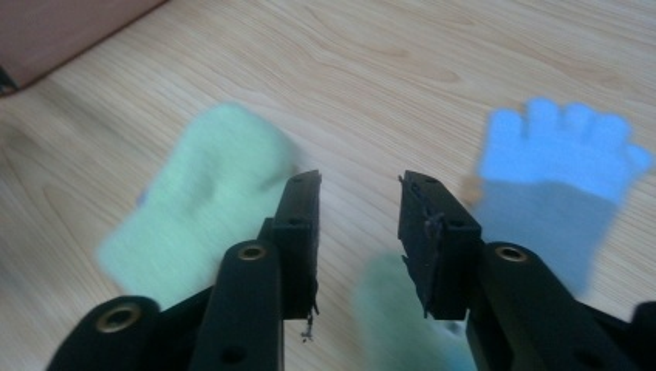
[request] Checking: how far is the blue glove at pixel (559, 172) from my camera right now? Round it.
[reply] 0.18 m
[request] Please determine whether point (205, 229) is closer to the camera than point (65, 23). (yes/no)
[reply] yes
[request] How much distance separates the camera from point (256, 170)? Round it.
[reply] 0.17 m
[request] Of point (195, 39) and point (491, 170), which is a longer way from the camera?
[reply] point (195, 39)
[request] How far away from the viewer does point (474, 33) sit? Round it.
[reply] 0.26 m
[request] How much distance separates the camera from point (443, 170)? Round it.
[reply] 0.20 m
